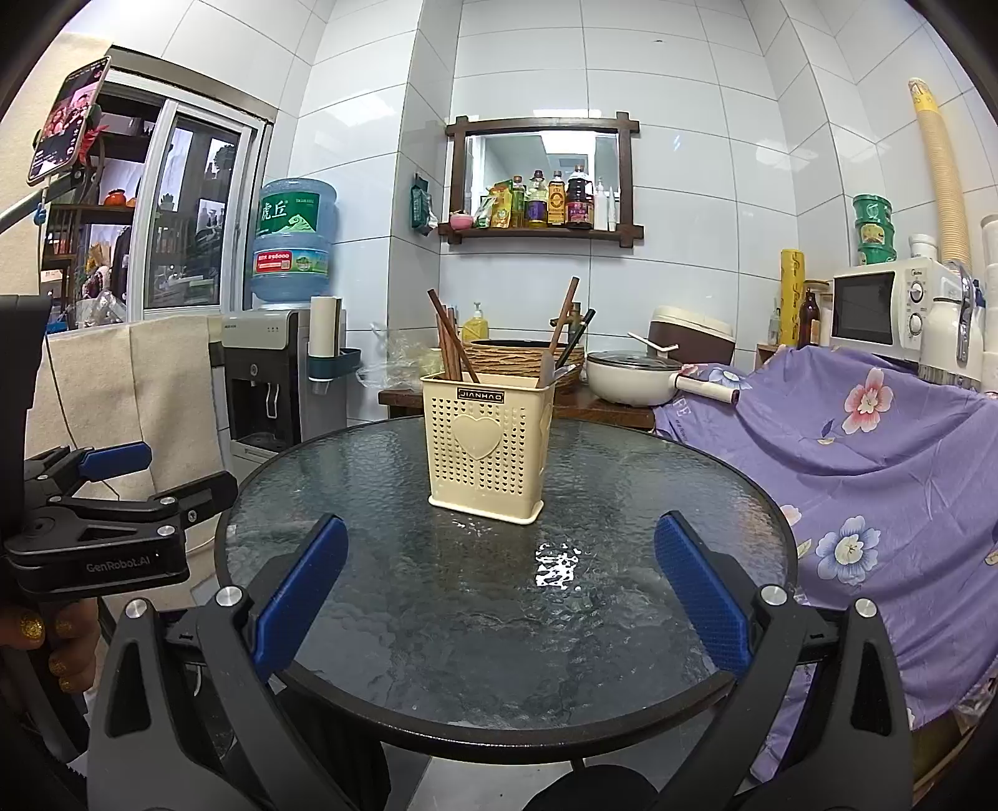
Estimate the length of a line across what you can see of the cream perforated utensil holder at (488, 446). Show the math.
True size: about 13.7 cm
Opposite edges: (426, 442), (546, 452)
Size in pixels = sqrt((546 - 426)^2 + (452 - 442)^2) = 120 px
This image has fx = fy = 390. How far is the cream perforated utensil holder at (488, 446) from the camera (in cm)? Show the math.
Depth = focal length * true size / size in pixels = 390 * 13.7 / 120 = 44.5 cm
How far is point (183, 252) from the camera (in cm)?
84.7
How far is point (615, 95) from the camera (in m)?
1.151
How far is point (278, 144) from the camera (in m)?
1.021
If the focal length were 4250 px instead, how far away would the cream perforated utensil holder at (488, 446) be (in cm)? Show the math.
Depth = focal length * true size / size in pixels = 4250 * 13.7 / 120 = 485.2 cm
